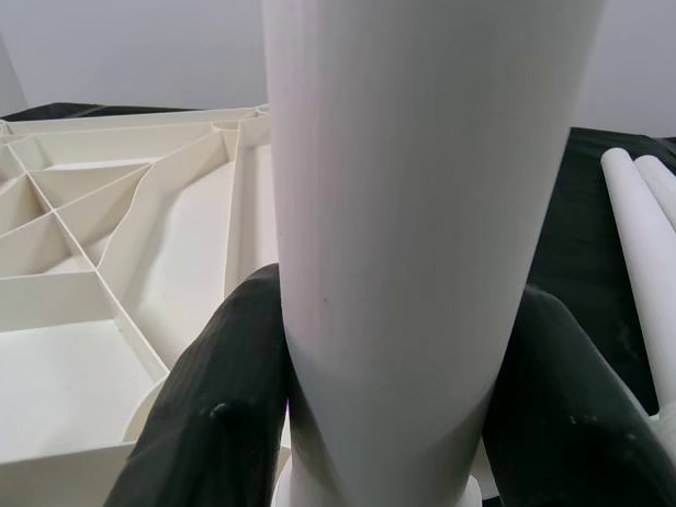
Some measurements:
The real-world distance between point (518,373) and point (635,330) is approximately 26.5 centimeters.
Point (241,289) sits 7.3 centimeters from the camera.
In this image, the depth of point (645,274) is roughly 27.8 centimeters.
The distance from the camera to point (499,65) is 5.2 centimeters.
Of point (518,373) and point (635,330), the one nearer the lens is point (518,373).
